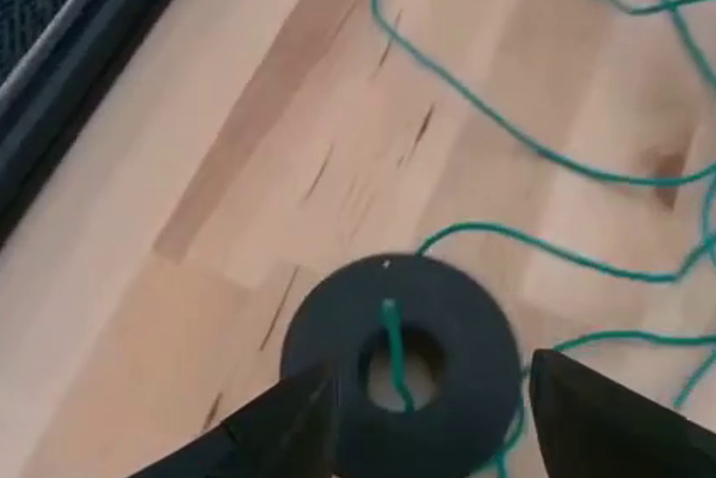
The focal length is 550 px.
The separation between the fingertips and the round black spool seen at x=400, y=375 measures 0.05 m.
